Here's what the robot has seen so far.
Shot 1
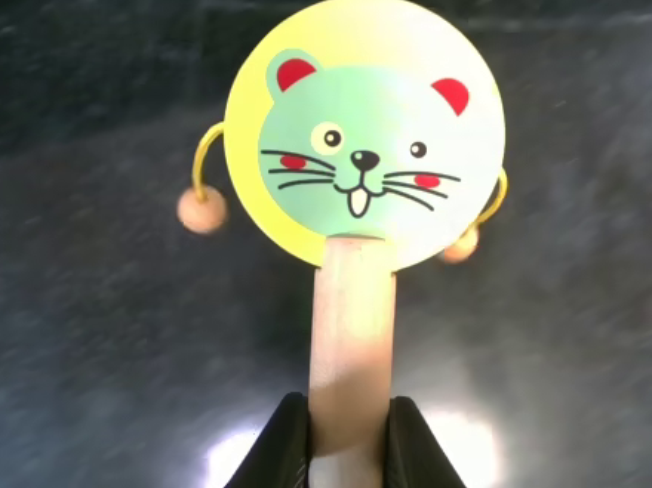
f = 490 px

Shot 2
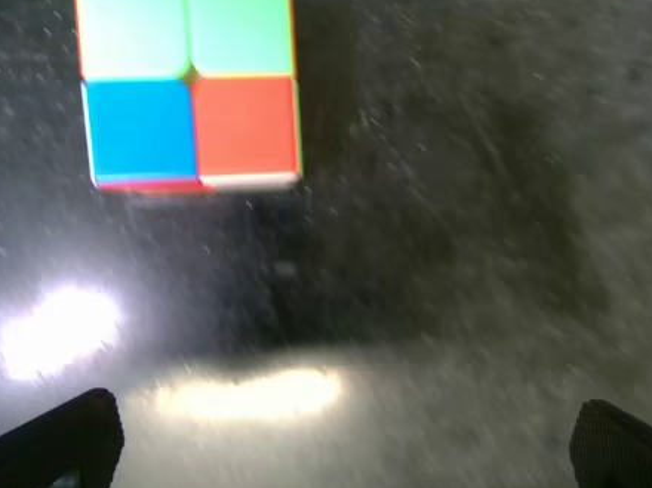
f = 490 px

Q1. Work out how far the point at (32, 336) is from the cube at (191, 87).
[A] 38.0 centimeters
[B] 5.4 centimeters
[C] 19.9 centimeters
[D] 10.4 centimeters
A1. D

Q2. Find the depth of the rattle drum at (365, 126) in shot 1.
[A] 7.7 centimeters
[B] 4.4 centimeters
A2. A

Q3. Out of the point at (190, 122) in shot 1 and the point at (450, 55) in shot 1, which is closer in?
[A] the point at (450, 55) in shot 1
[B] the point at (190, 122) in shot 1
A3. A

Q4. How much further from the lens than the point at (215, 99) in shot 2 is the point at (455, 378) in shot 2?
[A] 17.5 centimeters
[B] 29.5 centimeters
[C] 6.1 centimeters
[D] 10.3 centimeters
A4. C

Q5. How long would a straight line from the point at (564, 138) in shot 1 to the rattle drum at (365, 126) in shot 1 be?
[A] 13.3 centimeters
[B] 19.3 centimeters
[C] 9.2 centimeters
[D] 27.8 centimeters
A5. B

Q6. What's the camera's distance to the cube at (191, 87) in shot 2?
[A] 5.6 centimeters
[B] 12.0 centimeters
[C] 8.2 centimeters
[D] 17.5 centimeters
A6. B

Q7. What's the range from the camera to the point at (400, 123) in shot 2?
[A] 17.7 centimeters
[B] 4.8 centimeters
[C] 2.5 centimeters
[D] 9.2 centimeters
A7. A

